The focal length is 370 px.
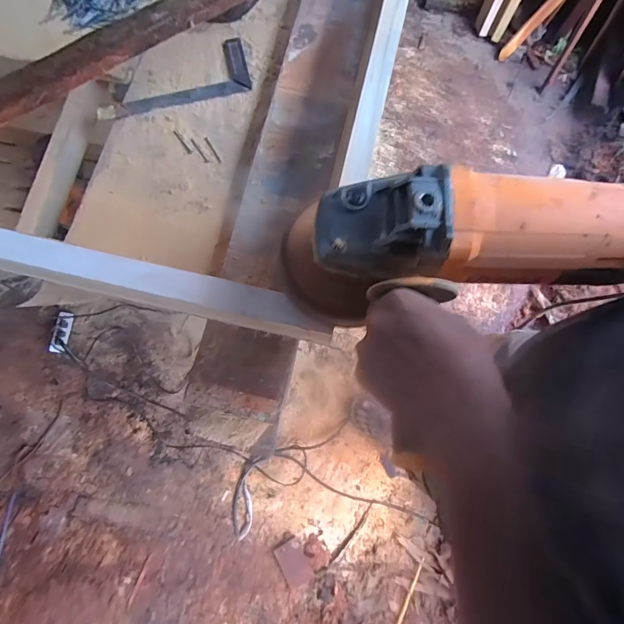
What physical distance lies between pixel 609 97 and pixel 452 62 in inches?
26.13

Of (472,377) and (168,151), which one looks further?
(168,151)

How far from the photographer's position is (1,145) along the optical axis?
3.127ft

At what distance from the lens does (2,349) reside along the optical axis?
1.32m

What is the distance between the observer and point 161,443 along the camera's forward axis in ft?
4.09

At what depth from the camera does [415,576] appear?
1.16 meters

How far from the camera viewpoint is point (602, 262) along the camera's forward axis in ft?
0.95

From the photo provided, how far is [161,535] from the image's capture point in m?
1.19

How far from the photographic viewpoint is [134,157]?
56.9 cm

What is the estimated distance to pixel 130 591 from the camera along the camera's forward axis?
1.11m

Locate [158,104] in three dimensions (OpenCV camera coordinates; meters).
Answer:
(-0.246, -0.333, 0.588)

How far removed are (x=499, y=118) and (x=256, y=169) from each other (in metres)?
1.47

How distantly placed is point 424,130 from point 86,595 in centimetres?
205.6

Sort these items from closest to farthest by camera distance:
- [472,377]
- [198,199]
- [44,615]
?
[472,377] < [198,199] < [44,615]

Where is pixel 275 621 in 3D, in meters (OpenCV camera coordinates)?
(-0.108, 0.928, 1.097)

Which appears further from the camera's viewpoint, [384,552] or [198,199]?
[384,552]

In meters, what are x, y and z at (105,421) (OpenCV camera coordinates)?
(-0.706, 0.375, 1.250)

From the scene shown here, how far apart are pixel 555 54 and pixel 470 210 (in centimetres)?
197.0

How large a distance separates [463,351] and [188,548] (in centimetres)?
129.5

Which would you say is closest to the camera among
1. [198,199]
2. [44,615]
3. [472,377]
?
[472,377]

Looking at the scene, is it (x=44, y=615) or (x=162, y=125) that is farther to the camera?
(x=44, y=615)

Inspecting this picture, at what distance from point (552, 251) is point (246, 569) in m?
1.31

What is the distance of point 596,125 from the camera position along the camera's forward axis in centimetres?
156.2
